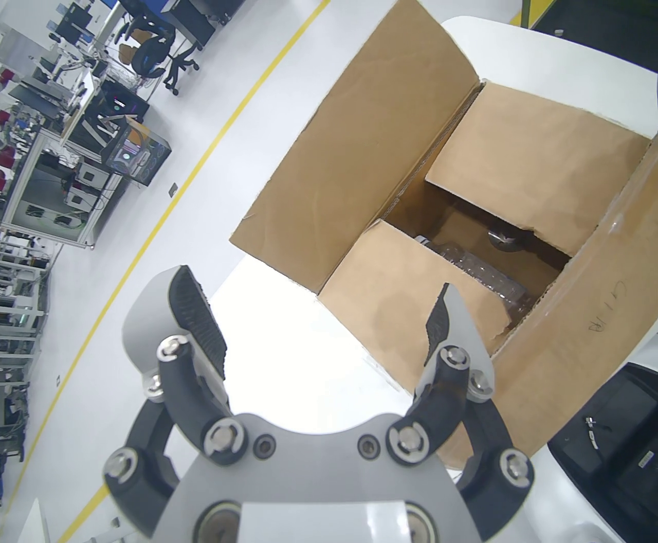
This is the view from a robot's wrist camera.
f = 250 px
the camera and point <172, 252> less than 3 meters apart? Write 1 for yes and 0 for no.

1

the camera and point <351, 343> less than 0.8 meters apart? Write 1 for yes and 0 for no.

1

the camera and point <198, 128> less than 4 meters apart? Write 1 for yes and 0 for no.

1

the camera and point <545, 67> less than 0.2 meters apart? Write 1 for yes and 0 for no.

0

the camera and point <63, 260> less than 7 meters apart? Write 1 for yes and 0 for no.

1

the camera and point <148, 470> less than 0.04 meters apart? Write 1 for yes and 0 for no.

0

